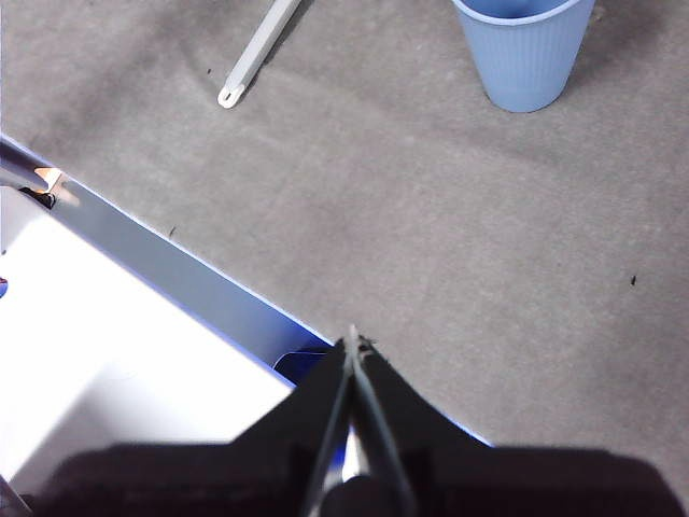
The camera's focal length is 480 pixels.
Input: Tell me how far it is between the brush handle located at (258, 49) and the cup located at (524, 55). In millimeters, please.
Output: I get 251 mm.
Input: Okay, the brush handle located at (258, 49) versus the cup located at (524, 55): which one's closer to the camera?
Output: Looks like the cup.
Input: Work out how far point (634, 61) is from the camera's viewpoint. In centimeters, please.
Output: Maybe 33.0 cm.
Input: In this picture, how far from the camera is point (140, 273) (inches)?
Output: That's 17.1 in.
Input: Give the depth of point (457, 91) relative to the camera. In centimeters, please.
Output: 36.8 cm, roughly.
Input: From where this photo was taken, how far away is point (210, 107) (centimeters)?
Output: Roughly 44.3 cm.
